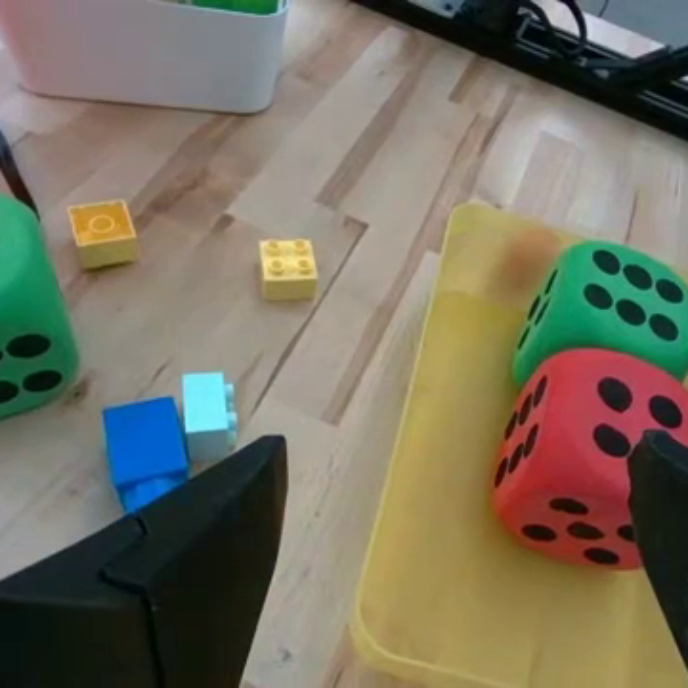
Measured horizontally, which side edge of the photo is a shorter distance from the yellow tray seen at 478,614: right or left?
Right
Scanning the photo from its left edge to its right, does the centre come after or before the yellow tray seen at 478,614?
Before
